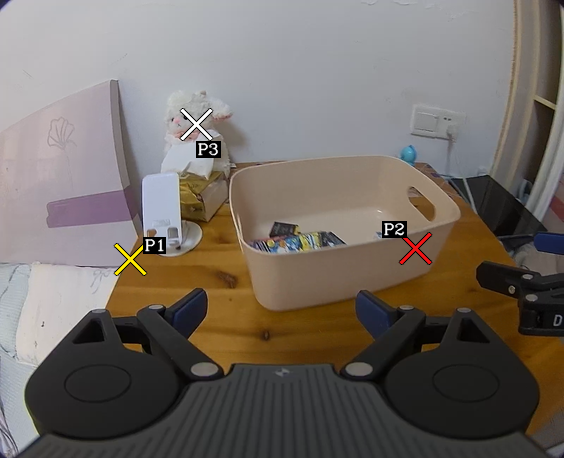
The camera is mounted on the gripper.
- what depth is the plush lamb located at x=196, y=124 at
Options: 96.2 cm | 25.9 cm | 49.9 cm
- 49.9 cm
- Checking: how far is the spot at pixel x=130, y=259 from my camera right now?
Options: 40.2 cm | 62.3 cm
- 40.2 cm
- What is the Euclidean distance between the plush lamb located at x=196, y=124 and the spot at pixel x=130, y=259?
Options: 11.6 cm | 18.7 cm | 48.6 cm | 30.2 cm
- 30.2 cm
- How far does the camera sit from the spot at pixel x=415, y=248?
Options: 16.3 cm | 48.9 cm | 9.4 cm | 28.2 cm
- 28.2 cm
